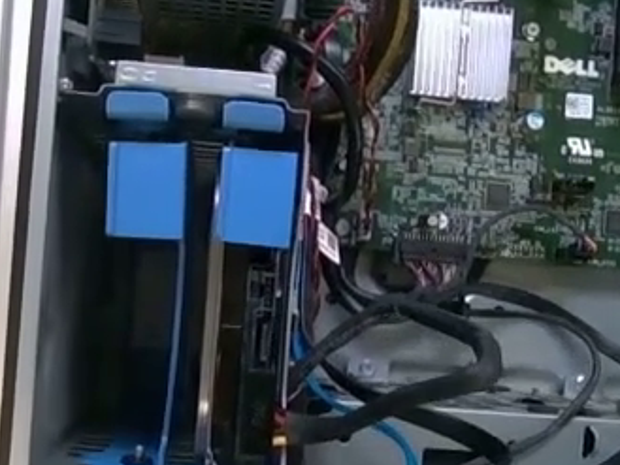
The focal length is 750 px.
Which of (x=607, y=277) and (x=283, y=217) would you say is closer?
(x=283, y=217)

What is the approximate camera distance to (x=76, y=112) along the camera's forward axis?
0.206 metres

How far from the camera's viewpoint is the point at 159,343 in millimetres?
334

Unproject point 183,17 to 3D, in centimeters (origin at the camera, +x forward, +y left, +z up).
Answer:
(30.6, 5.1, 8.6)

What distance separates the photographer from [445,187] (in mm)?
359

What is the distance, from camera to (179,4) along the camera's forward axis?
0.294 meters

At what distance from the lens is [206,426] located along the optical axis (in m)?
0.205

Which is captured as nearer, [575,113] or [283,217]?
[283,217]

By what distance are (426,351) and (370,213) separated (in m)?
0.073

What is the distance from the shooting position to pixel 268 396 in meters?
0.201

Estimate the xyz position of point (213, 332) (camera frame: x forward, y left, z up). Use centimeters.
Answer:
(20.7, 2.7, -2.8)

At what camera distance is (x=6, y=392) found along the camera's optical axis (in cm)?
18.1

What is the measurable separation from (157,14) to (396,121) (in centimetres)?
12.0

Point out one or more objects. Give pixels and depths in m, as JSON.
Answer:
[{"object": "disk", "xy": [247, 322], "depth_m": 0.207}]

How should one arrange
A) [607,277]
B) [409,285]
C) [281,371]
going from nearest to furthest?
[281,371] < [409,285] < [607,277]

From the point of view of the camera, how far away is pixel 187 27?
314 mm

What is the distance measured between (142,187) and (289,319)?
55 mm

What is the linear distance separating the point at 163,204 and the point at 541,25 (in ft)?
0.794
